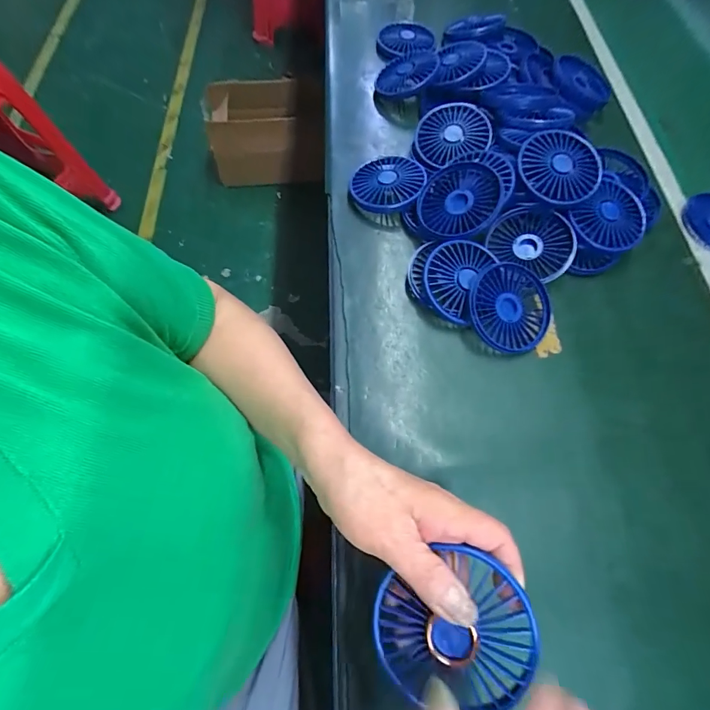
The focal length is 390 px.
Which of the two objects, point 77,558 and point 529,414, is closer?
point 77,558

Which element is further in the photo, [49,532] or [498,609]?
[498,609]

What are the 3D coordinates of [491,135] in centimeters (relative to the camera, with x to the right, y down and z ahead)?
(15.9, -25.7, 45.3)

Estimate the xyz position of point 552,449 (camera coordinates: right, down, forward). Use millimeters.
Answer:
(176, 84, 344)

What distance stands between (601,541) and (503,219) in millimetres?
320

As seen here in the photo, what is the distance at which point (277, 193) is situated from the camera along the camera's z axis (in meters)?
1.335

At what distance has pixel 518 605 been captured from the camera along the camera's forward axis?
0.211m

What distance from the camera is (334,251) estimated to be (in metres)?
0.428

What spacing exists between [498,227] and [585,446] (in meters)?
0.238

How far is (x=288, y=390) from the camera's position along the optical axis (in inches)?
10.88

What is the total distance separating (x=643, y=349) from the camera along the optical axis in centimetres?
38.6

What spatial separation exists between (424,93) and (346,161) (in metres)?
0.149

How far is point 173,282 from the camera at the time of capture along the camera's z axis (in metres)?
0.277

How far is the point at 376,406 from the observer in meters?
0.351

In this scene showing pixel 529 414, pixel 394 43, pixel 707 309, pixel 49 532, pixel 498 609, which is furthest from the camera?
pixel 394 43

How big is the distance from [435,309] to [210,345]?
0.213 meters

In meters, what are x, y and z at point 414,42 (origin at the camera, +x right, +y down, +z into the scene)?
(0.084, -0.442, 0.547)

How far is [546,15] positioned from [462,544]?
84.7cm

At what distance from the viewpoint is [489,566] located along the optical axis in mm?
215

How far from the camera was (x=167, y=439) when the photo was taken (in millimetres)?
223

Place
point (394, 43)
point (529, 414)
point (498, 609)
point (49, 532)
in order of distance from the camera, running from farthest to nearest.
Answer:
point (394, 43)
point (529, 414)
point (498, 609)
point (49, 532)

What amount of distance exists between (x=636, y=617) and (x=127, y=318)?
1.331ft
